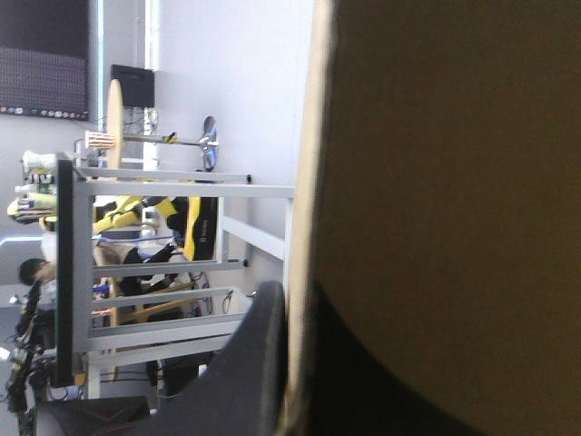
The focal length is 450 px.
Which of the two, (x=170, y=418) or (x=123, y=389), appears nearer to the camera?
(x=170, y=418)

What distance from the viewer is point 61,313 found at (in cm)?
218.9

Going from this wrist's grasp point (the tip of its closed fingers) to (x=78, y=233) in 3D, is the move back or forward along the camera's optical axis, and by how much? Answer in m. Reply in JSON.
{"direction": "forward", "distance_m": 2.106}

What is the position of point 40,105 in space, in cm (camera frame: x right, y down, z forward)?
(-288.7, -105.3, 531.3)

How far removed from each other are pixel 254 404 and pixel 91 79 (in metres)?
6.101

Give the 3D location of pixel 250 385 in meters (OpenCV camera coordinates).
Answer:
(-0.006, 0.030, 0.071)

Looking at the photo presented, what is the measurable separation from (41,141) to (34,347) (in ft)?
10.553

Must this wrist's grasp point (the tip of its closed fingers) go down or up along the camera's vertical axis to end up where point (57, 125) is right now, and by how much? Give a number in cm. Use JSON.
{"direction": "up", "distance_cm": 86.8}

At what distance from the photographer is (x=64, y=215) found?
2107 mm

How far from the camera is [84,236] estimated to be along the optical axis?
2243 millimetres

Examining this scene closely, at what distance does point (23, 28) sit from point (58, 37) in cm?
36.2

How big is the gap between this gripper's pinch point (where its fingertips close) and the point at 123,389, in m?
2.958

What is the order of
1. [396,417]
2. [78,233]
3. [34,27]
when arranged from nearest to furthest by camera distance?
1. [396,417]
2. [78,233]
3. [34,27]

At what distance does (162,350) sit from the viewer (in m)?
2.484

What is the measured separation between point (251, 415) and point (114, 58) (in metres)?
6.157

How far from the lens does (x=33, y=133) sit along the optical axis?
17.466 ft

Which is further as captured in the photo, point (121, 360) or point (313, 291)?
point (121, 360)

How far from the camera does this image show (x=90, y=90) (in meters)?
5.513

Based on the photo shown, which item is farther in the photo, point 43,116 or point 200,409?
point 43,116

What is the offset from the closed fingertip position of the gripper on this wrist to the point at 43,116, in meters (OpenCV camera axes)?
(-2.878, -0.964, 5.233)

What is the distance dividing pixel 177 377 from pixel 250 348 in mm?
2970

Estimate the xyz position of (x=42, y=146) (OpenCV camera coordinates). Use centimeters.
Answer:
(-290.3, -58.1, 538.0)

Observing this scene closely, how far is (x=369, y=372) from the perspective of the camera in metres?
0.074

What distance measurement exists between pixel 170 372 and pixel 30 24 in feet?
14.642

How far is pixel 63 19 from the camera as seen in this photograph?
5.293 metres

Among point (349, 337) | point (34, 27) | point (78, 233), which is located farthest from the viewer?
point (34, 27)

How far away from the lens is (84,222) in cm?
223.0
